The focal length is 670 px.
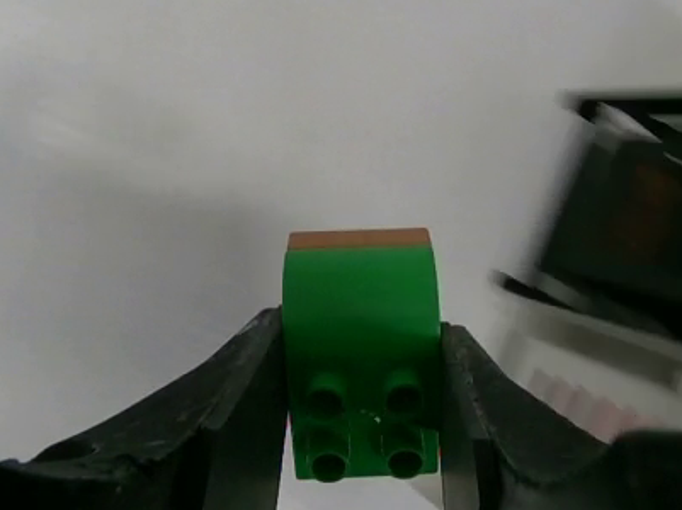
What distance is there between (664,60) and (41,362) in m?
0.327

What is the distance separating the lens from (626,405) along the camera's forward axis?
0.269m

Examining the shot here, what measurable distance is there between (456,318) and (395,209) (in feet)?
0.210

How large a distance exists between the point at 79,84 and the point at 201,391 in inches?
6.49

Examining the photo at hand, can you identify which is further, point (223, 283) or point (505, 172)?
point (505, 172)

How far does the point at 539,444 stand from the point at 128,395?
209mm

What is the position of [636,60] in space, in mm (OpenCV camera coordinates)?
(153, -101, 335)

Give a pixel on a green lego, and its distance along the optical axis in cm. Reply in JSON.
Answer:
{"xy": [359, 354], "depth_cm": 13.4}

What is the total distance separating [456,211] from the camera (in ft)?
0.998

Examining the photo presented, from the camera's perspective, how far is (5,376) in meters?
0.237

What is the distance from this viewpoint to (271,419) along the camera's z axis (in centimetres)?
11.9

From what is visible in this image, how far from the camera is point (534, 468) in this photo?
0.066 metres

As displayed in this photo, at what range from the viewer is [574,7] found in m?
0.311

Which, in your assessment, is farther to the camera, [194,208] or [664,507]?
[194,208]

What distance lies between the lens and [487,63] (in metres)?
0.296

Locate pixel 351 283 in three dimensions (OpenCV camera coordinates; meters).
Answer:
(0.002, 0.006, 0.136)

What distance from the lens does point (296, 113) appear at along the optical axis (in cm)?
26.3

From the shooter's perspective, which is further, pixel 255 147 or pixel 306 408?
pixel 255 147
